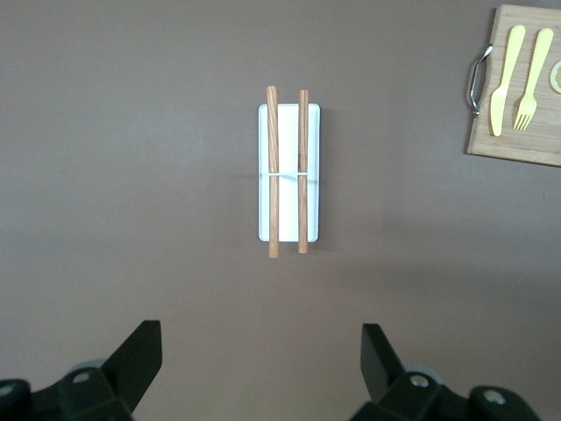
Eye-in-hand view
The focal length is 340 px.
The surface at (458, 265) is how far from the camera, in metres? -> 0.605 metres or so.
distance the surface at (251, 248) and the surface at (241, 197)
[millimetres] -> Around 95 millimetres.
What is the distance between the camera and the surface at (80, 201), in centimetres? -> 63.5 centimetres, roughly.
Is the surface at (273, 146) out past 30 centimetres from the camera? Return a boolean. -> true
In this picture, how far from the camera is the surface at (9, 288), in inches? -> Roughly 26.0 inches.
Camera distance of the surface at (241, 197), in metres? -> Roughly 0.617 metres from the viewpoint.
